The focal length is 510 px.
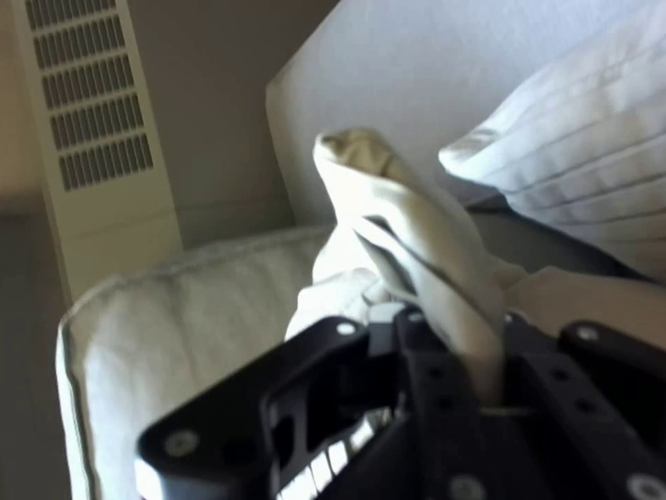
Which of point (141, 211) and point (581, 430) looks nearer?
point (581, 430)

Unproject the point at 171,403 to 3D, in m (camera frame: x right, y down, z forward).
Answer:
(-0.114, 0.108, 0.357)

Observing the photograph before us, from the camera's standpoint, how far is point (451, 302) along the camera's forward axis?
4.79 inches

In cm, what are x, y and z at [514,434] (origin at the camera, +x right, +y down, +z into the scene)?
(3.2, 3.3, 9.1)

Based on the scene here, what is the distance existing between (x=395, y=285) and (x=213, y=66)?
0.66 metres

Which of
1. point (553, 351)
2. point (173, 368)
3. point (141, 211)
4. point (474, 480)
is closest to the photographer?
point (474, 480)

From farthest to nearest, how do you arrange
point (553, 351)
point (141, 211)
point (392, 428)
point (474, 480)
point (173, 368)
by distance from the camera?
point (141, 211) > point (173, 368) > point (553, 351) > point (392, 428) > point (474, 480)

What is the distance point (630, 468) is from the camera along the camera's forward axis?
0.07m

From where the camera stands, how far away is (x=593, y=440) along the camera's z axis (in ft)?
0.26

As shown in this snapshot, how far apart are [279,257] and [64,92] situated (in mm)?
473

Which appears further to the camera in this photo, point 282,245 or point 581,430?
point 282,245

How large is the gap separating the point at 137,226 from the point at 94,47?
0.836ft

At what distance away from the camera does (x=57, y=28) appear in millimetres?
697

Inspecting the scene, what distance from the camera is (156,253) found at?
662mm

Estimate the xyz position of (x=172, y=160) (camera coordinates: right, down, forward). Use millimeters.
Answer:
(-214, -120, 675)

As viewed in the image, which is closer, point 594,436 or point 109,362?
point 594,436

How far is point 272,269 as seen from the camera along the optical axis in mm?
411

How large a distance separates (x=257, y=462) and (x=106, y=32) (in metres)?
0.75

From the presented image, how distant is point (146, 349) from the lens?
37.4 centimetres

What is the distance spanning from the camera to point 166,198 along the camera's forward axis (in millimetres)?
665

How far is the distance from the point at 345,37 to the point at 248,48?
0.37m

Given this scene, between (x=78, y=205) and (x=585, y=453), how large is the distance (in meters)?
0.71

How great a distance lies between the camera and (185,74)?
0.69 metres
